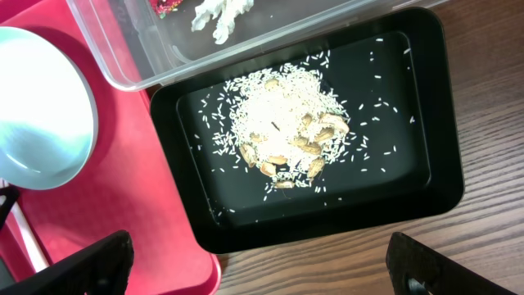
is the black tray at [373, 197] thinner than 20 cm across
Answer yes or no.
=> no
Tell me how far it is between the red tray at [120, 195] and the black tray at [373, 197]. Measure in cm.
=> Roughly 30.1 cm.
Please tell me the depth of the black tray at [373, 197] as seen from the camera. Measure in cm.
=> It's roughly 28.8 cm from the lens.
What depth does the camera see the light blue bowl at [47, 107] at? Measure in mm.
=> It's about 313 mm away.
